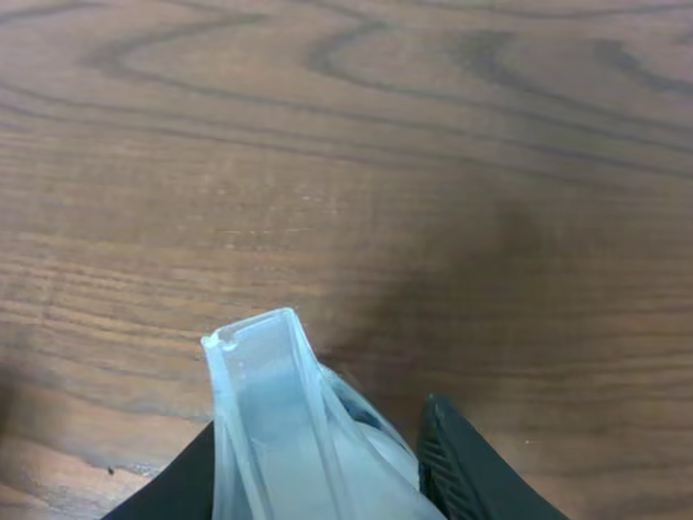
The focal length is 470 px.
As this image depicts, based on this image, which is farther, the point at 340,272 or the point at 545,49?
the point at 545,49

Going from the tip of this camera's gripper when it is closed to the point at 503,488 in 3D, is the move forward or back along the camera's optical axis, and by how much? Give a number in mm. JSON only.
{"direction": "back", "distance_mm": 35}

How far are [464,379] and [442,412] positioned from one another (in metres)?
0.145

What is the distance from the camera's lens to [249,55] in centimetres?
27.9

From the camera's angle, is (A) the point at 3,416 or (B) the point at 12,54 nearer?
(A) the point at 3,416

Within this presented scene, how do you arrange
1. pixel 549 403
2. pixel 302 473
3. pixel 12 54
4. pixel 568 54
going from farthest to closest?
1. pixel 12 54
2. pixel 568 54
3. pixel 549 403
4. pixel 302 473

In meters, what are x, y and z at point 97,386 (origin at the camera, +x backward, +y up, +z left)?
(-0.226, -0.062, 0.122)

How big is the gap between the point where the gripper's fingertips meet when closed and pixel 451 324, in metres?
0.141

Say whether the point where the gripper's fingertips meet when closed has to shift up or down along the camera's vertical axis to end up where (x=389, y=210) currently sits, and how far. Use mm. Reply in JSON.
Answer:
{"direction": "up", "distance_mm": 60}

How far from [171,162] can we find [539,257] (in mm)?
203

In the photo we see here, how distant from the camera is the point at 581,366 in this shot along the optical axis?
0.714 ft

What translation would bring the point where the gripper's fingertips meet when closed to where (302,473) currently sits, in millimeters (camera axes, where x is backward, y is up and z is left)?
(12, -4, 6)

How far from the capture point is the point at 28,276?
24.4cm

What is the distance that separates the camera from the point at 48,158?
26.5 centimetres

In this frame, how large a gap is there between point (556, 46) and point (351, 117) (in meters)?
0.126

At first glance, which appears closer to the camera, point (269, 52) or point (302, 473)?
point (302, 473)

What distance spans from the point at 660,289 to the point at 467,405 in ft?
0.361

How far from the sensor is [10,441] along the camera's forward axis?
220 millimetres

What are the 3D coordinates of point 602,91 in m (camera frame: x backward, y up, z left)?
(-0.260, 0.094, -0.142)

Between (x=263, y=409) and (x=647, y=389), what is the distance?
0.653 ft

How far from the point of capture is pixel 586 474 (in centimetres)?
20.4

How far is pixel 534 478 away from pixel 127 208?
0.792ft

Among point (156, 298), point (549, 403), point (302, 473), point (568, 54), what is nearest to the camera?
point (302, 473)

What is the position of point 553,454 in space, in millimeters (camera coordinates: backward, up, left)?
(-207, -86, -91)

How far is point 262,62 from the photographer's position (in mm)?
277

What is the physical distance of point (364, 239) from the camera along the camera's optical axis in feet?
0.792

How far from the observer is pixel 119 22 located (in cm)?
29.2
